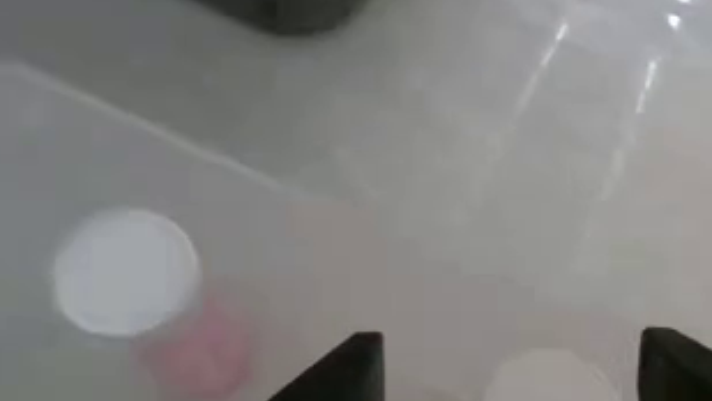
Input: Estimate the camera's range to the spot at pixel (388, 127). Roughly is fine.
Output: approx. 24cm
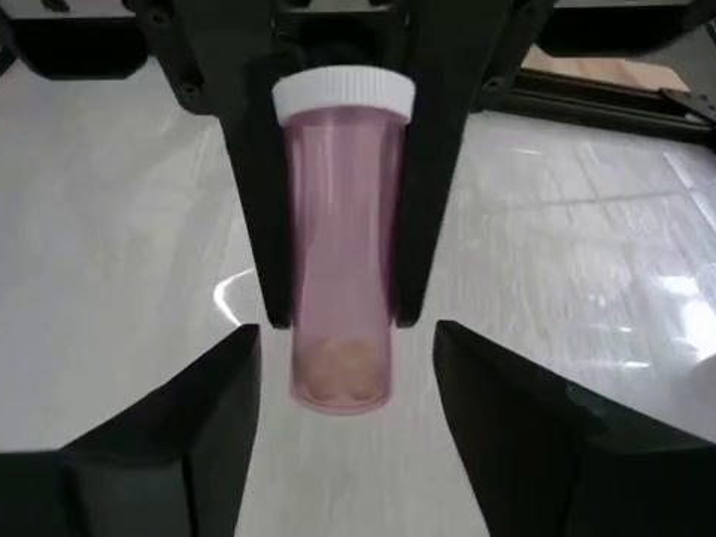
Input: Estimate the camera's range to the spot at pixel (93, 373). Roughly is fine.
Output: approx. 26cm
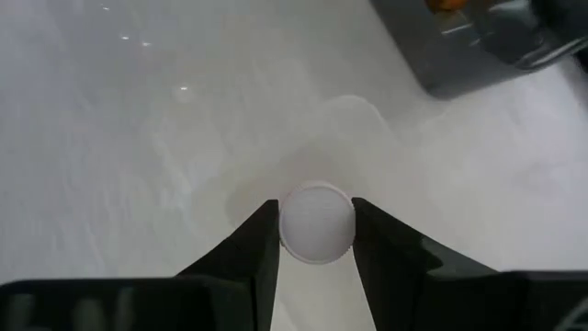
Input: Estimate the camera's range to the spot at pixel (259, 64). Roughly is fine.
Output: approx. 24cm
